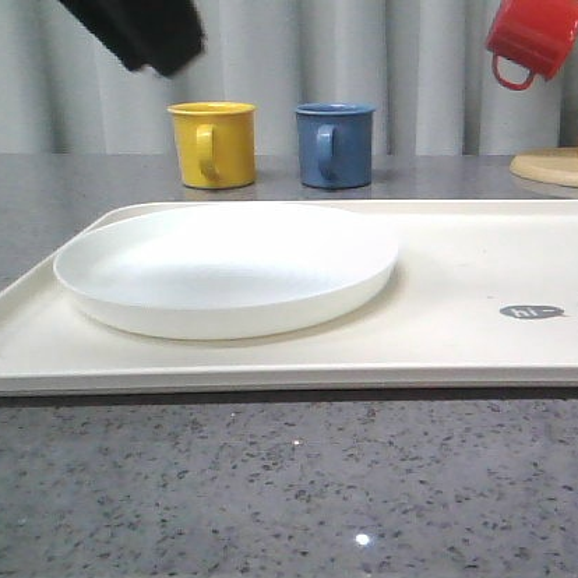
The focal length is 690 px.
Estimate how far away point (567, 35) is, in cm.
60.7
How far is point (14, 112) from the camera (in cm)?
75.5
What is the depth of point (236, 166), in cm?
60.8
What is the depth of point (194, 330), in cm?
30.3
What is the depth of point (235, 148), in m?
0.60
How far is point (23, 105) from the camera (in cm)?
75.5
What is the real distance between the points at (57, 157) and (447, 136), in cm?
45.0
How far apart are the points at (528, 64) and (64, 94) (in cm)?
54.6
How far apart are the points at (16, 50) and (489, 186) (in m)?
0.54
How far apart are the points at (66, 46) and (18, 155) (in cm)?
14.3
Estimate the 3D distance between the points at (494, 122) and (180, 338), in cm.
57.0
